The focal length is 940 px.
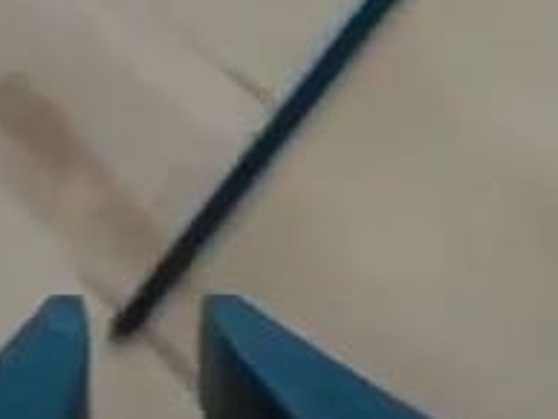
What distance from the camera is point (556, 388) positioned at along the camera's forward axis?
0.624ft

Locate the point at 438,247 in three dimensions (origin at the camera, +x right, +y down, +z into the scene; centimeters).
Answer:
(3.1, 0.7, 20.1)

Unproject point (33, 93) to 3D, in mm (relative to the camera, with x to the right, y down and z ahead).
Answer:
(-60, -28, 225)

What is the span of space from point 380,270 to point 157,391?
0.052 meters

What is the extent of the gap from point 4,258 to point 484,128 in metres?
0.108

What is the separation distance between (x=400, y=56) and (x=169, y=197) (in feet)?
0.195

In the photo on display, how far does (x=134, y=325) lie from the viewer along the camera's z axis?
0.203 meters

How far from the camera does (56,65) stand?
0.744 ft

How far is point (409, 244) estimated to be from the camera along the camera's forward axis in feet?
0.663

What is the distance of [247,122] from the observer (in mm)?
215

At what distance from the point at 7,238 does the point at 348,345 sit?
0.080 m

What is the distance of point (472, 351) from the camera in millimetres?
194

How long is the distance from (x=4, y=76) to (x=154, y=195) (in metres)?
0.052

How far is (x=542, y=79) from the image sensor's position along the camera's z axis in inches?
8.29

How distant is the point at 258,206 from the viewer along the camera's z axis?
8.22 inches

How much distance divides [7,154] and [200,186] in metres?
0.049

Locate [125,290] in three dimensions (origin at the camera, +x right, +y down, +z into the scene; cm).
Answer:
(-3.4, 1.8, 20.6)

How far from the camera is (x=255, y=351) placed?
91 mm
